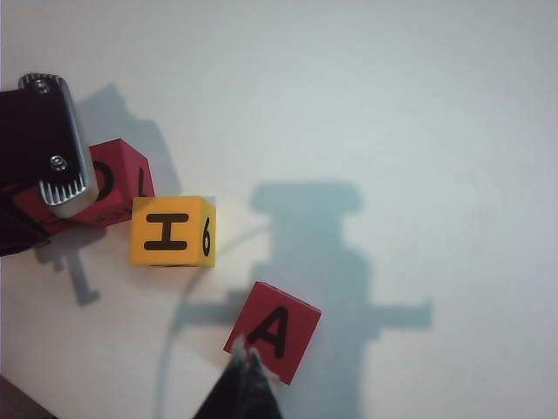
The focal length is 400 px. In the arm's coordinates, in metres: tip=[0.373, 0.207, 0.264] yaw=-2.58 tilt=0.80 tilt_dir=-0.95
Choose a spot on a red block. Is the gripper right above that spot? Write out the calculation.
Red block: at (123, 172)
Going straight down, the gripper lands at: (288, 328)
Gap right in the picture ≈ -0.125 m
Gap up in the picture ≈ 0.109 m
Picture right, in the arm's axes = (cos(yaw), sin(yaw)) = (cos(-2.58), sin(-2.58)) = (-0.846, -0.533)
Picture up, in the arm's axes = (-sin(yaw), cos(yaw)) = (0.533, -0.846)
Move = gap right * picture right + gap up * picture up = -0.125 * (-0.846, -0.533) + 0.109 * (0.533, -0.846) = (0.164, -0.026) m
Goal = tip + move = (0.373, 0.207) + (0.164, -0.026) = (0.537, 0.181) m
Distance to move = sqrt(0.164^2 + (-0.026)^2) = 0.166 m
Lined up (within 0.02 m)? 0.166 >= 0.02, so no
